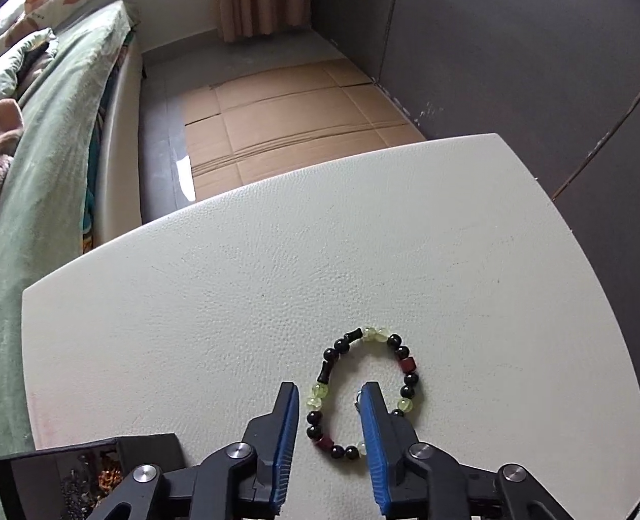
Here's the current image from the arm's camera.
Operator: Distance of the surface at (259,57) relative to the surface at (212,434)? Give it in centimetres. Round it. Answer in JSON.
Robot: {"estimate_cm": 140}
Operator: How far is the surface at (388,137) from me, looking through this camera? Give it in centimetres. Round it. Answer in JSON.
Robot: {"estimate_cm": 87}
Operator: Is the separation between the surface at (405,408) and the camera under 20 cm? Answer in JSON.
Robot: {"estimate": true}
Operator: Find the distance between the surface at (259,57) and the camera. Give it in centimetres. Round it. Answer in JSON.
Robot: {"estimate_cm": 112}
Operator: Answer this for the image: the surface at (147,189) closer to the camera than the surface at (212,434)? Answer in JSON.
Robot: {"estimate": false}
